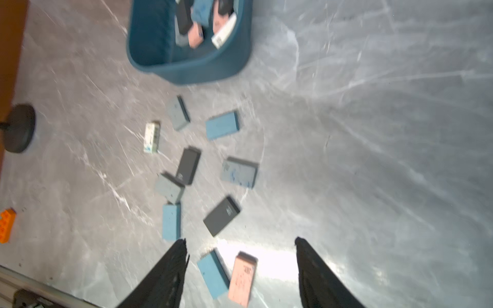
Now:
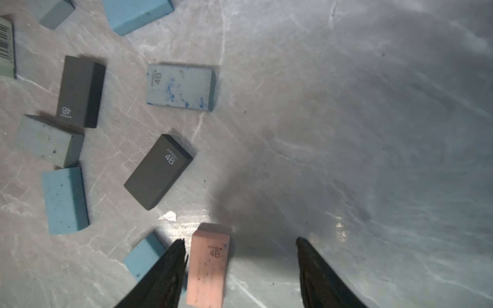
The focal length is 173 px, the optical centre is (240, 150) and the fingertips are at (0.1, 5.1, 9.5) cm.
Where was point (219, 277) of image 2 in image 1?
[248, 286]
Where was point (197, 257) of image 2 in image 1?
[237, 270]
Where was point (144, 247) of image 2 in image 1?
[209, 258]
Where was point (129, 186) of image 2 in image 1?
[205, 221]
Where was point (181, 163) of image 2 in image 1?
[233, 214]
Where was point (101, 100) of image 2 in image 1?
[196, 171]
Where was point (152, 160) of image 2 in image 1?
[219, 210]
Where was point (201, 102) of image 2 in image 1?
[248, 184]
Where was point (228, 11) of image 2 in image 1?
[267, 135]
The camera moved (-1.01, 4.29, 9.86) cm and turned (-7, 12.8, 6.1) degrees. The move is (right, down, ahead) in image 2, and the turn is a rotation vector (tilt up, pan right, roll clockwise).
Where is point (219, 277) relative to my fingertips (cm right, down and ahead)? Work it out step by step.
Same point in image 1: (248, 286)
Lens distortion: small, but non-square pixels can throw off triangulation
Estimated depth ≈ 11.3 cm
Right of the camera ≈ -1.4 cm
Down from the camera ≈ 7.8 cm
From the fingertips = (right, down, depth) - fingertips = (-1.4, 7.8, 11.3) - (0.1, 5.1, 9.5) = (-1.5, 2.7, 1.8) cm
Is that point where the fingertips would close? no
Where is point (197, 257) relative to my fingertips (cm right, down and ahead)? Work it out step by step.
Same point in image 1: (237, 270)
Lens distortion: small, but non-square pixels can throw off triangulation
Estimated depth ≈ 11.5 cm
Right of the camera ≈ -2.9 cm
Down from the camera ≈ 6.6 cm
From the fingertips = (right, down, depth) - fingertips = (-2.9, 6.6, 11.5) - (0.1, 5.1, 9.5) = (-3.0, 1.5, 2.0) cm
Is that point where the fingertips would close? no
